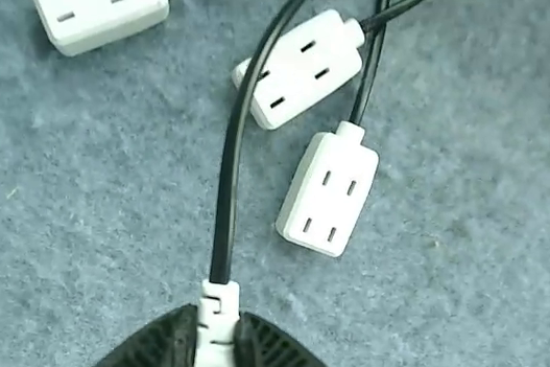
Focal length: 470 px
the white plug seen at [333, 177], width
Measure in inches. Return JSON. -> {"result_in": 1.3}
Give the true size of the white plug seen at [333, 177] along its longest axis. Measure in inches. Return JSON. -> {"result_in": 2.2}
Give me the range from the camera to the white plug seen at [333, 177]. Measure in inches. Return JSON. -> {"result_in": 7.9}
